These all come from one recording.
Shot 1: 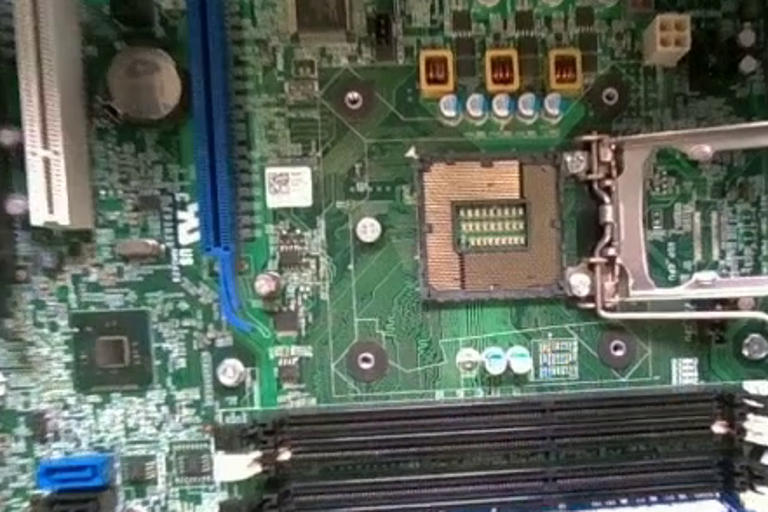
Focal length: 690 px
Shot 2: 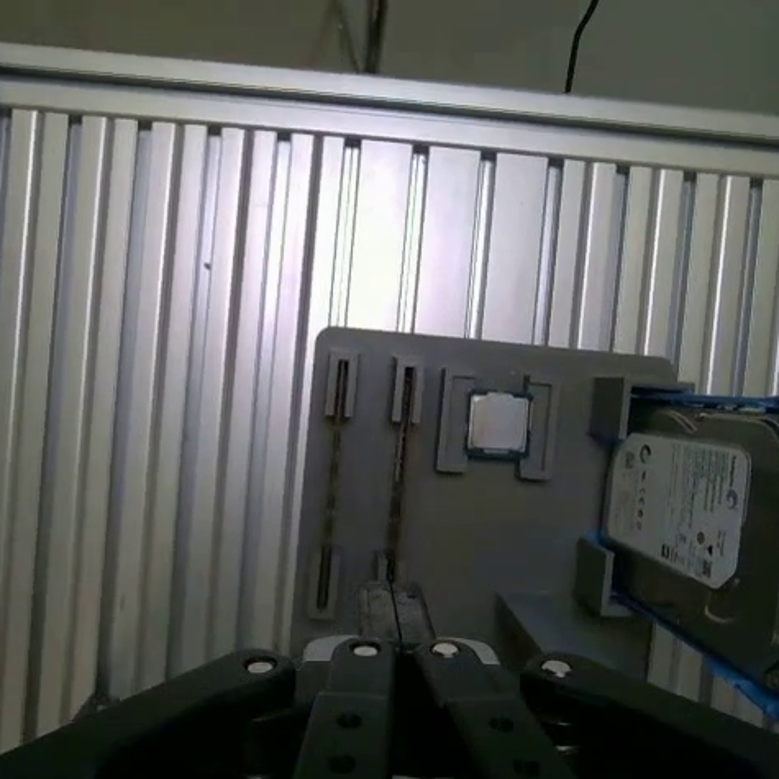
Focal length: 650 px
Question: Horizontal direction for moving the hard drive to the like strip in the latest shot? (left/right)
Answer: left

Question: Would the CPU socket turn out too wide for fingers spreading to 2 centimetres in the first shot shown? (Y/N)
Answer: Y

